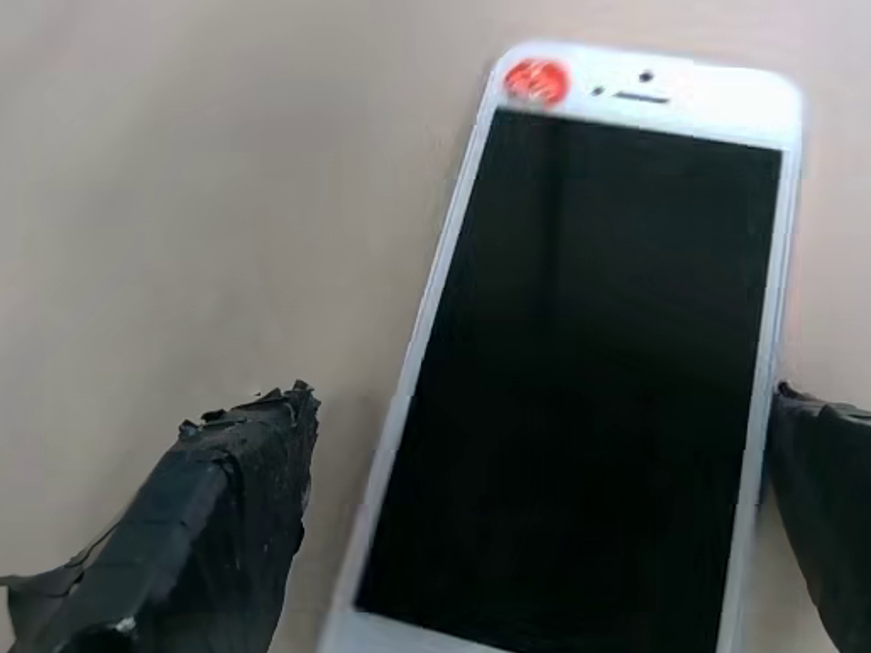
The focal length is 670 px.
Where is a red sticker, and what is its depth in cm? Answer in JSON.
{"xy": [535, 80], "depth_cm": 12.2}
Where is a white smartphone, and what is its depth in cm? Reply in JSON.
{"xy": [535, 618], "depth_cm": 9.0}
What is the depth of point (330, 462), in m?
0.11
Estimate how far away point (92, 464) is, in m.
0.11
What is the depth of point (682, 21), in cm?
12.7
